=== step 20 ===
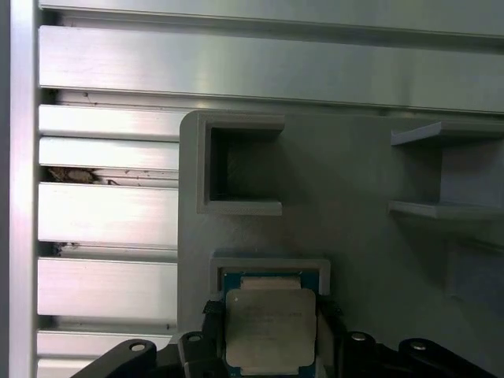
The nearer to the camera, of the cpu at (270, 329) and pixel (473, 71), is the cpu at (270, 329).
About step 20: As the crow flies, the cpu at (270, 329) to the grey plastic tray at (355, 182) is 3 in.
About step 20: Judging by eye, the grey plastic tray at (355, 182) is 6 in from the camera.
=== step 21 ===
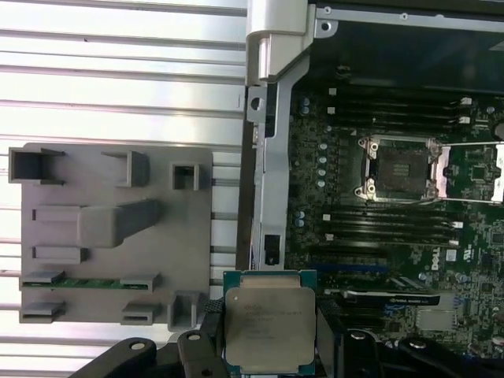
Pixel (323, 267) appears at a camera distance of 14 in.
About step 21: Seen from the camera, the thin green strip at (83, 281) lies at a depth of 14 in.
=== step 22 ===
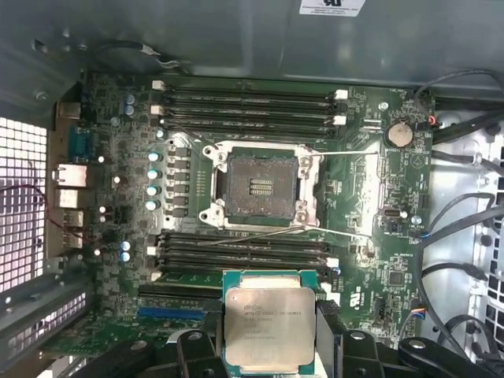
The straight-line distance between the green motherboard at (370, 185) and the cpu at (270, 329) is 7 in.
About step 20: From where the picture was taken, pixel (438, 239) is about 6 in away.
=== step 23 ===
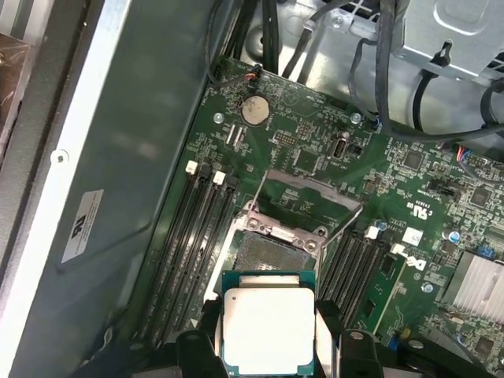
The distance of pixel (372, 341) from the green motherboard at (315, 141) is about 6 in.
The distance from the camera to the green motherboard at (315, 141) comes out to 9 in.
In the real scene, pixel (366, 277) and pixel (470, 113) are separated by 6 in, point to point.
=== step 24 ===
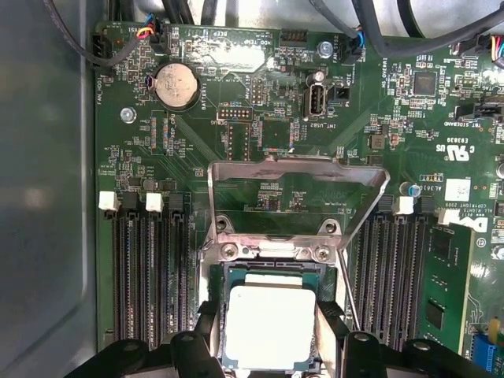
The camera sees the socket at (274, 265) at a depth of 6 in.
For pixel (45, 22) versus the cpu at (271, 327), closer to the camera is pixel (45, 22).
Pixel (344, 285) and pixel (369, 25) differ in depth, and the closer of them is pixel (369, 25).
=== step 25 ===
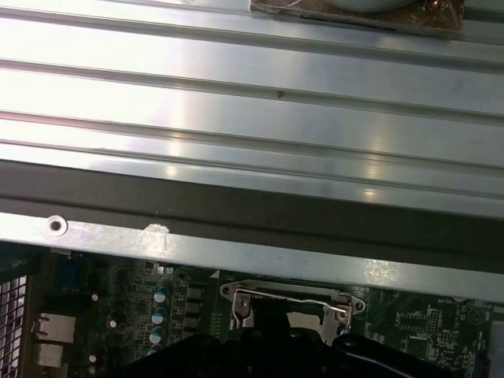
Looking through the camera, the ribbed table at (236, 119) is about 10 in away.
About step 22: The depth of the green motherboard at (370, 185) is 11 in.
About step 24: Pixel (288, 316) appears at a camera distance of 6 in.
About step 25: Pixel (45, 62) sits 9 in from the camera.
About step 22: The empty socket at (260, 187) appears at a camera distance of 11 in.
